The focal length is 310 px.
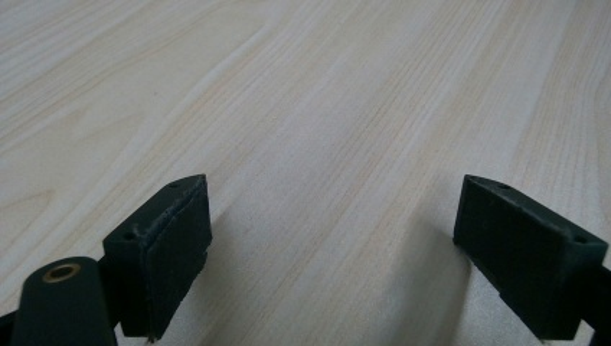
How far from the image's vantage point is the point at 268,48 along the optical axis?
0.474 feet

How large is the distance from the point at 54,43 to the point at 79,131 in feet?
0.189

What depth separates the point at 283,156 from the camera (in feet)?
0.383

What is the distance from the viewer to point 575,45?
14.5cm

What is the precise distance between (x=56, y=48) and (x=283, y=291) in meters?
0.151

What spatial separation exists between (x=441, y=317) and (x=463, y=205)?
34mm

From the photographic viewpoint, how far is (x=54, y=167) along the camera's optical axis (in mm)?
114

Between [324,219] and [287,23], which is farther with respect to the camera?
[287,23]

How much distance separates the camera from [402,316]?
0.092 metres

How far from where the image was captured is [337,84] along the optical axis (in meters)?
0.134

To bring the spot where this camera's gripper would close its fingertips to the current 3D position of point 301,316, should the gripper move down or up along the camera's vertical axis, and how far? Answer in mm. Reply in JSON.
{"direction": "down", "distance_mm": 35}

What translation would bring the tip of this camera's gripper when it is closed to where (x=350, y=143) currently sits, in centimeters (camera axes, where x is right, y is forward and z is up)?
(0.8, 0.6, 1.9)

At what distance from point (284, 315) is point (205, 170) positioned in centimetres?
5.7

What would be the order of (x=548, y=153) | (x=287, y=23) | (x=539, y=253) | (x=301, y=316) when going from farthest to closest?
1. (x=287, y=23)
2. (x=548, y=153)
3. (x=301, y=316)
4. (x=539, y=253)

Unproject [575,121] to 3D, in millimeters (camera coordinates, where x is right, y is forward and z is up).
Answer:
(108, 125, 21)

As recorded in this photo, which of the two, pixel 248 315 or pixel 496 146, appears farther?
pixel 496 146

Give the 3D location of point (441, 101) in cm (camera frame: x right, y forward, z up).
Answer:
(5.6, 12.9, 3.0)

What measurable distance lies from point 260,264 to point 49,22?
0.160m

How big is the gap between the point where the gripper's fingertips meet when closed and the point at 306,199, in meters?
0.011

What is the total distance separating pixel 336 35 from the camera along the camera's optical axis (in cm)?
14.9

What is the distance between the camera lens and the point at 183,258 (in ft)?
0.240

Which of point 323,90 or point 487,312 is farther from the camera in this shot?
point 323,90

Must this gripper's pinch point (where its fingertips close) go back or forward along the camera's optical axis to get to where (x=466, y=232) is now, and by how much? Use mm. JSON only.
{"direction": "back", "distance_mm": 26}

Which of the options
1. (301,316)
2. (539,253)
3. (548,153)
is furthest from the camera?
(548,153)

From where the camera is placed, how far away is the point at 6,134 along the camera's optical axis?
12.1cm

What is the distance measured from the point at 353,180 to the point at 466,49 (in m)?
0.089

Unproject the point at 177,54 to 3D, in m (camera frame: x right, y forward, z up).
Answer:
(-0.058, 0.142, 0.054)
